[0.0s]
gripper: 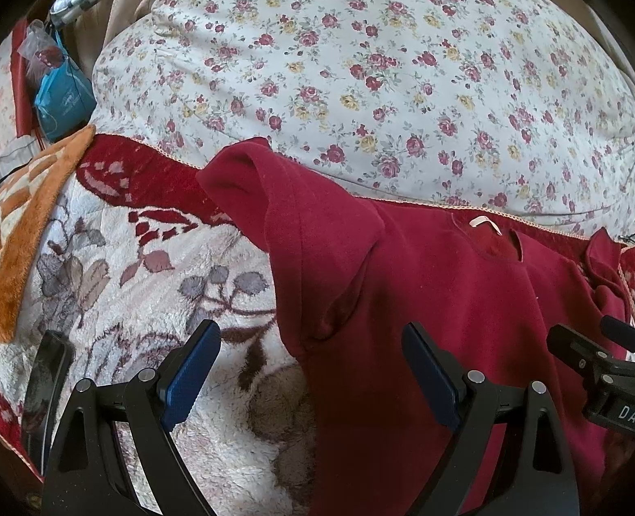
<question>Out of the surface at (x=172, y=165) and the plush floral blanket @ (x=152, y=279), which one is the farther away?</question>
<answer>The surface at (x=172, y=165)</answer>
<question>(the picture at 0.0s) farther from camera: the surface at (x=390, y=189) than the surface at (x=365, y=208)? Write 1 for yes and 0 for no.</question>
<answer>1</answer>
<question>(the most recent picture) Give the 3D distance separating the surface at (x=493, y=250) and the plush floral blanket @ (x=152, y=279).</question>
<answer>352 millimeters</answer>
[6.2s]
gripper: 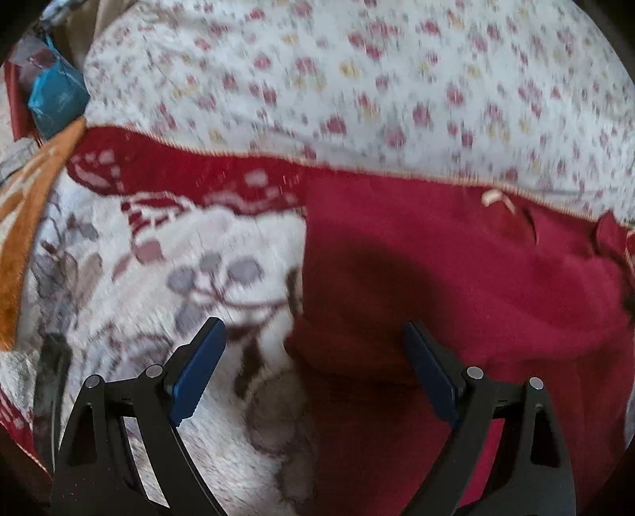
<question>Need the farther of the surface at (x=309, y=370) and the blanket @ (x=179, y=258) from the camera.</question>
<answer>The blanket @ (x=179, y=258)</answer>
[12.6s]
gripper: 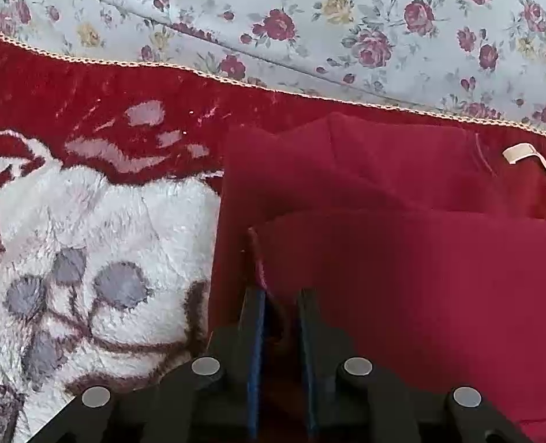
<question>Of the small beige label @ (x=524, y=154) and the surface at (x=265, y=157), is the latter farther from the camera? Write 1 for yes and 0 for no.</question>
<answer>0</answer>
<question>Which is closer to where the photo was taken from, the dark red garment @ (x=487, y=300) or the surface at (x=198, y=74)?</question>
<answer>The dark red garment @ (x=487, y=300)</answer>
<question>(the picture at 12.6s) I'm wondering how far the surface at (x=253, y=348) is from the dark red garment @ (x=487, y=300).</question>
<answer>86 millimeters</answer>
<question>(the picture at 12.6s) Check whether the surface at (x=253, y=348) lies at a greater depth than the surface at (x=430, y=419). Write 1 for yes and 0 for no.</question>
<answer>1</answer>
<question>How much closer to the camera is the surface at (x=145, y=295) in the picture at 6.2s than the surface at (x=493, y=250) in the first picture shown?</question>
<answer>64 millimeters</answer>
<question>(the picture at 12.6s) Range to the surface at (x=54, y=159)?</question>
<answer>207 millimeters</answer>
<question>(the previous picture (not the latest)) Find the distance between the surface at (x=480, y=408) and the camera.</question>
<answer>50 millimeters</answer>
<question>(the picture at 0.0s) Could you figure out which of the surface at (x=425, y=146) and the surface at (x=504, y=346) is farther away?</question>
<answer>The surface at (x=425, y=146)</answer>
